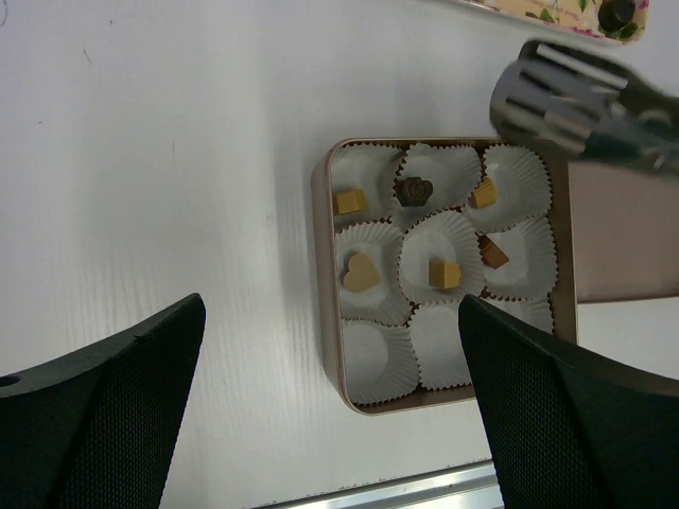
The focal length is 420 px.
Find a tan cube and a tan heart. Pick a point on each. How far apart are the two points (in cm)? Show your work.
Tan cube: at (444, 273), depth ≈ 31.7 cm
Tan heart: at (362, 276), depth ≈ 31.2 cm
Difference across the image ≈ 6.2 cm
Depth difference = 31.7 − 31.2 = 0.5 cm
Distance = √(difference across the image² + depth difference²) = √(6.2² + 0.5²) = 6.2 cm
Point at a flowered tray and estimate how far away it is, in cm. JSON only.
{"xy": [576, 16], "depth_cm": 36.5}
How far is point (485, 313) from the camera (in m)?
0.126
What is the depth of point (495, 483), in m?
0.359
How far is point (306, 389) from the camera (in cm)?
31.9
